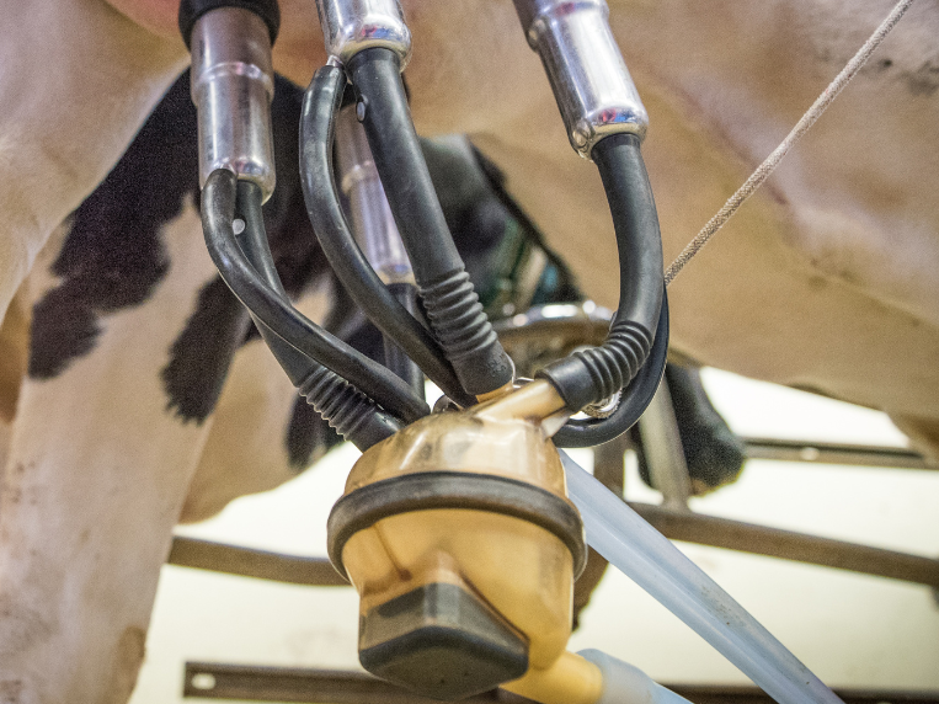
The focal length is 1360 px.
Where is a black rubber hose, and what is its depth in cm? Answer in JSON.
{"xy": [427, 227], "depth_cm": 66.5}
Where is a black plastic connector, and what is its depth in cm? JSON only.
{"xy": [441, 643], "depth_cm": 57.3}
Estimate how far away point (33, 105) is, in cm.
98.1
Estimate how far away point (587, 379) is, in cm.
64.3
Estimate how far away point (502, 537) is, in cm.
58.8
